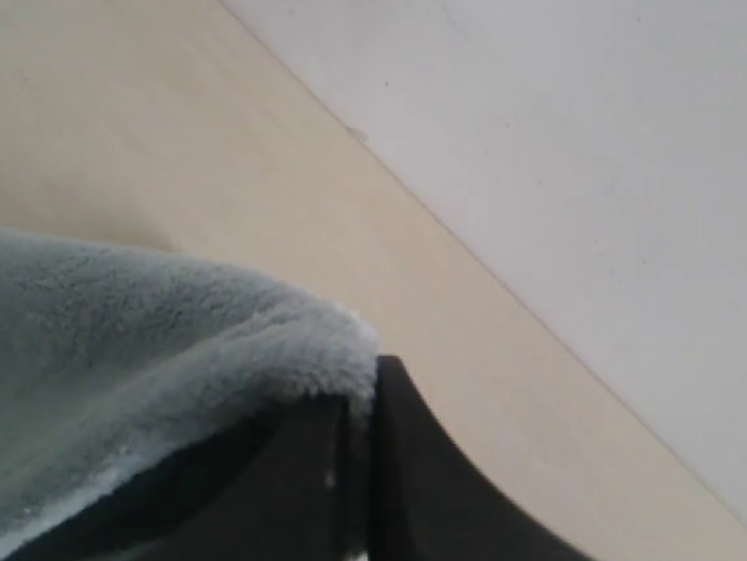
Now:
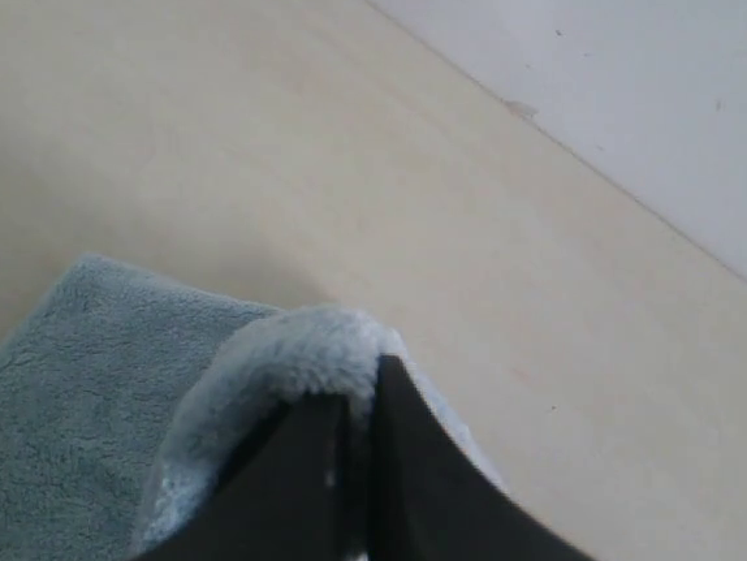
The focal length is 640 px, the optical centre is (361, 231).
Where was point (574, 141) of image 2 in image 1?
[395, 168]
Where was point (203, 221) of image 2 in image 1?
[100, 199]
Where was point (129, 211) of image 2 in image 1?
[38, 184]
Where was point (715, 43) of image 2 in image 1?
[489, 117]
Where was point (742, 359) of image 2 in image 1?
[489, 339]
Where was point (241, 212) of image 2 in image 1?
[131, 195]
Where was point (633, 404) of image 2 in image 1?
[410, 363]
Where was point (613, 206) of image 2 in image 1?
[417, 221]
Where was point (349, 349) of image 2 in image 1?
moved
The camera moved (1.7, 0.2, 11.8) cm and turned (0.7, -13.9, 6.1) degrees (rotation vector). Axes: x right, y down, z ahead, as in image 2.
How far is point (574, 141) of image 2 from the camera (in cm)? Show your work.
Match in image 1: (395, 168)
Lens distortion: small
Corrected for the turn = (395, 168) rotated by (-0.7, 13.9, -6.1) degrees = (549, 161)
Disparity in x = 549 − 574 = -25 px
Pixels from centre = 549 − 361 = 188 px
Depth = (focal length × move right − pixels from centre × move ahead) / disparity = (640 × 1.7 − 188 × 11.8) / (-25) = (1088 − 2218.4) / (-25) = -1130.4 / (-25) = 45.2 cm
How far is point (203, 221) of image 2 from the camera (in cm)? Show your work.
Match in image 1: (100, 199)
Lens distortion: small
Corrected for the turn = (100, 199) rotated by (-0.7, 13.9, -6.1) degrees = (266, 227)
Disparity in x = 266 − 203 = 63 px
Pixels from centre = 266 − 361 = -95 px
Depth = (focal length × move right − pixels from centre × move ahead) / disparity = (640 × 1.7 − (-95) × 11.8) / 63 = (1088 − (-1121)) / 63 = 2209 / 63 = 35.1 cm
